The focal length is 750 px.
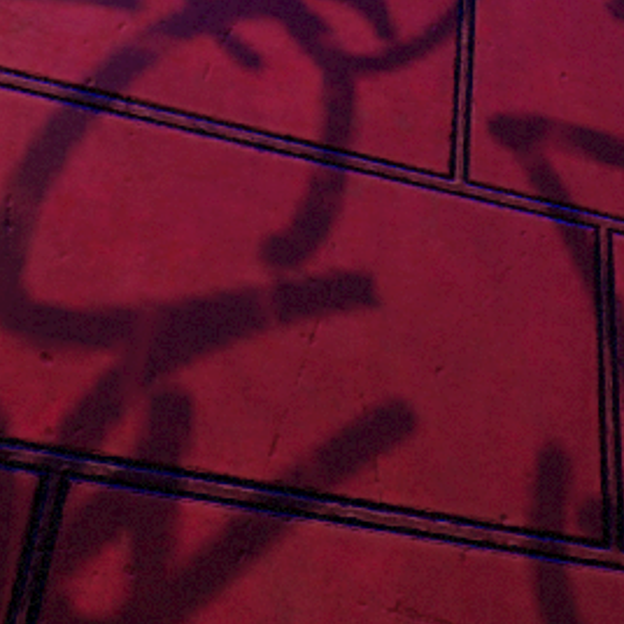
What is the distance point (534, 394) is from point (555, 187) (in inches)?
13.6

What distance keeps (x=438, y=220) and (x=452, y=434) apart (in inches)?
12.5

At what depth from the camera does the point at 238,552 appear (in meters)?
0.94

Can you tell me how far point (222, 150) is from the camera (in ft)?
3.52

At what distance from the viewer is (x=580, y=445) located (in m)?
1.12

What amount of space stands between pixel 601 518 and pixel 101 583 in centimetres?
67

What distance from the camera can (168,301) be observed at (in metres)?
0.99

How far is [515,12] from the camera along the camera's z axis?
1301mm

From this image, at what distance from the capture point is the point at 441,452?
105 centimetres

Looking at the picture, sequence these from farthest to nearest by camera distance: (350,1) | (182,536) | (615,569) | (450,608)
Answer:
(350,1) > (615,569) > (450,608) > (182,536)

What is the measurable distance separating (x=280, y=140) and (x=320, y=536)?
556mm

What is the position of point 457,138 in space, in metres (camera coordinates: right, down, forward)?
(0.23, -0.28, 1.20)

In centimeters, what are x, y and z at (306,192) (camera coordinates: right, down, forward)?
(-1, -18, 109)

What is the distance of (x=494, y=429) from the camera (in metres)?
1.08

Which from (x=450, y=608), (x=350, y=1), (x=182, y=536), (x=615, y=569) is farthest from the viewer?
(x=350, y=1)

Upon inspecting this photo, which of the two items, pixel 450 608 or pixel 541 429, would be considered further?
pixel 541 429

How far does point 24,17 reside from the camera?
1.03 m

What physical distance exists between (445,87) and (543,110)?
0.58ft

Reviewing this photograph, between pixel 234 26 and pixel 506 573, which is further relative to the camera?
pixel 234 26

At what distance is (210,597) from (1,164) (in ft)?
2.03

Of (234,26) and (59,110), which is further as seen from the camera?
(234,26)

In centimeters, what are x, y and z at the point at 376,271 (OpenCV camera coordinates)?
(9, -7, 109)

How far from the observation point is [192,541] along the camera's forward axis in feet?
3.05
